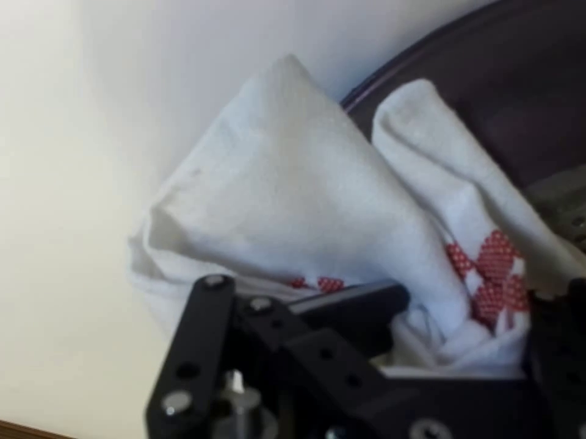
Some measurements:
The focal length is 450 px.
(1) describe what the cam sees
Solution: A black gripper is at a bunched white cloth with red patterned patches, next to a dark round-edged object on a pale surface.
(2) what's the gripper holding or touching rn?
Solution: white cloth with red pattern
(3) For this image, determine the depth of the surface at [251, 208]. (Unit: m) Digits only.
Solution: 0.136
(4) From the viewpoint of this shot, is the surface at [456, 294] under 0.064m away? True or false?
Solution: False
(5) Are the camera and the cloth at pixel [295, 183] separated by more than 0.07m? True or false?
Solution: True
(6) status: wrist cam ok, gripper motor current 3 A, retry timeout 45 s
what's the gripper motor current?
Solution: The gripper motor current is 3 A.
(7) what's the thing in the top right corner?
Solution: dark, round-edged object, maybe a bowl or pan
